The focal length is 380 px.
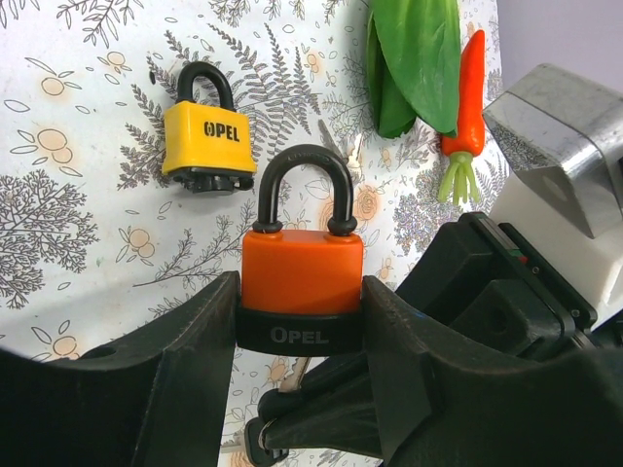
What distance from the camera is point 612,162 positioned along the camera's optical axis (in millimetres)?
96

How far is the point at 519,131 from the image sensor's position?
4.28 inches

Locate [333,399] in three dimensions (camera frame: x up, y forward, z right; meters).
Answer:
(-0.066, 0.156, 0.012)

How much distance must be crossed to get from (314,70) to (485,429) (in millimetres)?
272

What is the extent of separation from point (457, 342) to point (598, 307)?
0.232 ft

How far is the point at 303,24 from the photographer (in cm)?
27.1

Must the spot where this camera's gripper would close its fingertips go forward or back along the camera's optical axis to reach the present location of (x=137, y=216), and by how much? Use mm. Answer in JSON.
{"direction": "forward", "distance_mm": 49}

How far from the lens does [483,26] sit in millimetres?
470

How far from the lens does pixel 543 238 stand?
0.451ft

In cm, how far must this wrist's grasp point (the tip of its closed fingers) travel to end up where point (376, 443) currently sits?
8.1

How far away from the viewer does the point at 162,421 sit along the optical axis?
0.071 metres

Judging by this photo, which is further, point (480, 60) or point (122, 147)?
point (480, 60)

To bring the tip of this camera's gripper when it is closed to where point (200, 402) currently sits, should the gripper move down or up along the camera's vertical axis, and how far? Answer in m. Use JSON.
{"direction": "down", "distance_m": 0.024}

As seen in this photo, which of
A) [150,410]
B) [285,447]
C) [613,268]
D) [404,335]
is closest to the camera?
[150,410]

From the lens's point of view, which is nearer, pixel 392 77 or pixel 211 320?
pixel 211 320

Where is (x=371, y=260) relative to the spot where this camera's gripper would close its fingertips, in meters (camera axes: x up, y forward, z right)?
(-0.002, 0.185, 0.060)

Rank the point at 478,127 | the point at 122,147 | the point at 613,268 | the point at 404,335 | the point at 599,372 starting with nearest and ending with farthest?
the point at 599,372
the point at 404,335
the point at 613,268
the point at 122,147
the point at 478,127

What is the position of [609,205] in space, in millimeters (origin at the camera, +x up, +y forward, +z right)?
(9, 108, 87)

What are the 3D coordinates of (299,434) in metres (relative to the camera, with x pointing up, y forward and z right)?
(-0.085, 0.163, -0.002)

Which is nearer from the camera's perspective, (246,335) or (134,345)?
(134,345)

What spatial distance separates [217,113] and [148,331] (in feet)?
0.460

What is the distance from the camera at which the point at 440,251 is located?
5.89 inches

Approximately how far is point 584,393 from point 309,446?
0.154m

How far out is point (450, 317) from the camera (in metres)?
0.152

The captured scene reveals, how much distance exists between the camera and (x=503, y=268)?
5.33 inches

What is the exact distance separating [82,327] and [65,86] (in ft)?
0.373

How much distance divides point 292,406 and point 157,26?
0.665 feet
